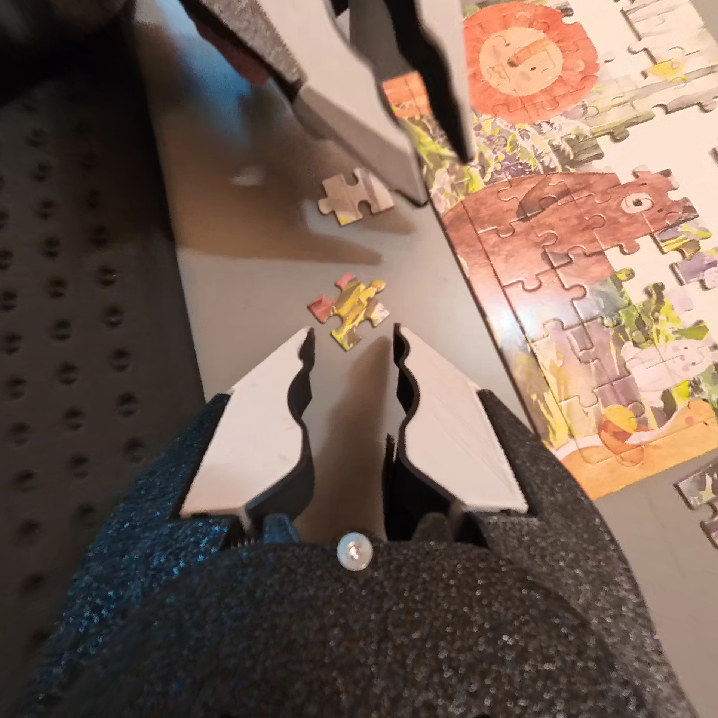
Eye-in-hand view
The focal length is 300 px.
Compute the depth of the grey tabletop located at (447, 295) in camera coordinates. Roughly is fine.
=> Approx. 17 cm.
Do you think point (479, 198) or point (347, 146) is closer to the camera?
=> Point (347, 146).
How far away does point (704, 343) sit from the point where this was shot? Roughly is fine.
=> Approx. 16 cm.
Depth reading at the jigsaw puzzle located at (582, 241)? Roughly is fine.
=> Approx. 17 cm.
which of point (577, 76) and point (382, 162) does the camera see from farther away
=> Point (577, 76).
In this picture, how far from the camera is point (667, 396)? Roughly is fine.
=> Approx. 16 cm.
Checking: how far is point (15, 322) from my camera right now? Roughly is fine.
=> Approx. 14 cm.
